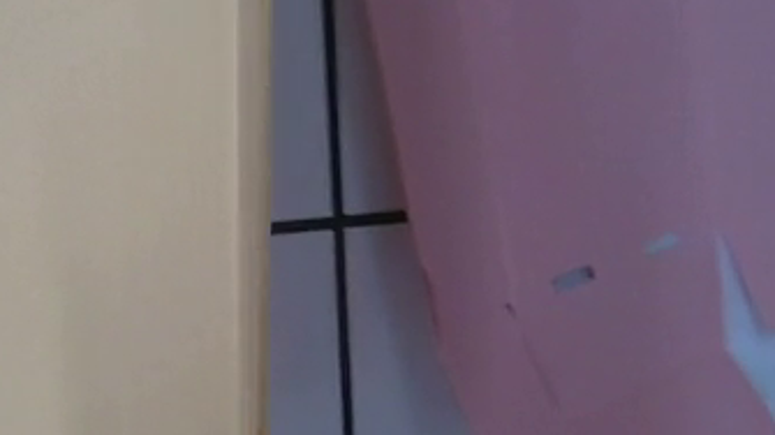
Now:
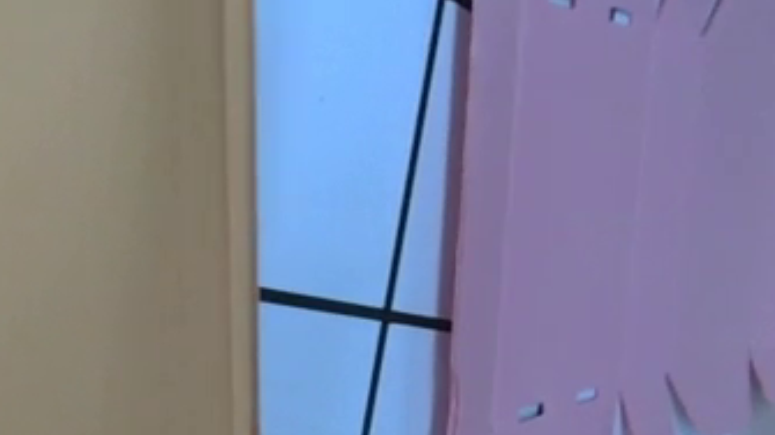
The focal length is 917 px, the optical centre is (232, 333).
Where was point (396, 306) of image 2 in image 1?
[349, 209]
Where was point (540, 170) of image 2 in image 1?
[516, 19]
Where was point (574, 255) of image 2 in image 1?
[599, 97]
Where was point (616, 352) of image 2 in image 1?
[699, 188]
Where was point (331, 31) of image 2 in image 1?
out of view
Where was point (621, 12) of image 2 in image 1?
out of view
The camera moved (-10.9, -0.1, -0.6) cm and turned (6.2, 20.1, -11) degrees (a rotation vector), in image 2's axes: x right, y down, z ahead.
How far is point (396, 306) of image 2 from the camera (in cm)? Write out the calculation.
In image 1: (349, 209)
Lens distortion: small
With the camera's turn undone = (349, 209) rotated by (-6.2, -20.1, 11) degrees = (38, 302)
Disparity in x = 38 - 396 = -358 px
Pixels from centre = 38 - 232 = -194 px
Depth = (focal length · move right - pixels from centre · move ahead) / disparity = (917 · (-10.9) - (-194) · (-0.6)) / (-358) = (-9995.3 - 116.4) / (-358) = -10111.7 / (-358) = 28.2 cm
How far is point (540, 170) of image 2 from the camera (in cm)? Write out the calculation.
In image 1: (516, 19)
Lens distortion: small
With the camera's turn undone = (516, 19) rotated by (-6.2, -20.1, 11) degrees = (225, 165)
Disparity in x = 225 - 540 = -315 px
Pixels from centre = 225 - 232 = -7 px
Depth = (focal length · move right - pixels from centre · move ahead) / disparity = (917 · (-10.9) - (-7) · (-0.6)) / (-315) = (-9995.3 - 4.2) / (-315) = -9999.5 / (-315) = 31.7 cm
